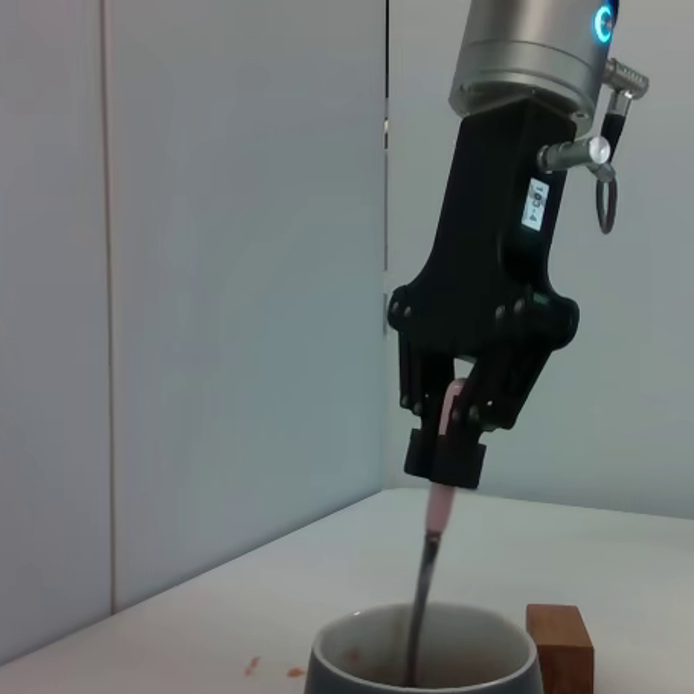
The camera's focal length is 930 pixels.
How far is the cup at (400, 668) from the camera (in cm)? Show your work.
True size ≈ 7.9 cm
Opposite edges: (308, 668), (539, 668)
Size in pixels = 539 - 308 = 231 px
Depth = focal length · true size / size in pixels = 930 · 7.9 / 231 = 31.8 cm
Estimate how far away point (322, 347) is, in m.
0.848
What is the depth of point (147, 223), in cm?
62.3
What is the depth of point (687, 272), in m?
0.864
